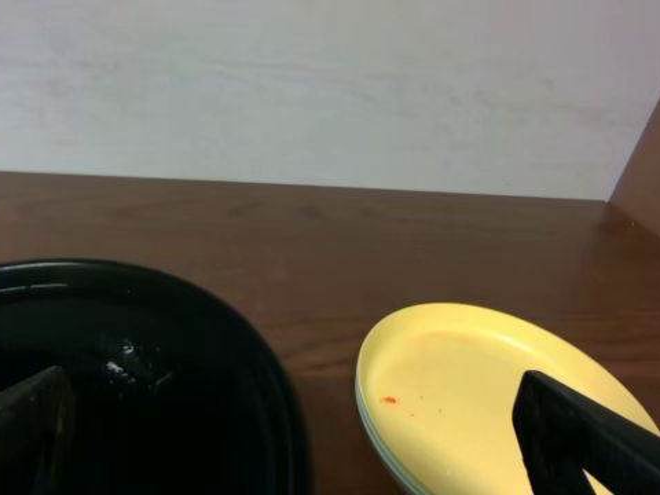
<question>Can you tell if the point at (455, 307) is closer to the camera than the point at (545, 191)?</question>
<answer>yep</answer>
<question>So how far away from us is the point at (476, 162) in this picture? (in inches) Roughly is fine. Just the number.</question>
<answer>26</answer>
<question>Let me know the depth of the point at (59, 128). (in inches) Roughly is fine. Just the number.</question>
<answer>21</answer>
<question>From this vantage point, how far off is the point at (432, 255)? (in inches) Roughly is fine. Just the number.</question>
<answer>20</answer>
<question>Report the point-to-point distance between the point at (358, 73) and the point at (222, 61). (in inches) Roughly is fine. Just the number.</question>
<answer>7</answer>
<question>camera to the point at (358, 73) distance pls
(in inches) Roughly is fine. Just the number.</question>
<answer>22</answer>
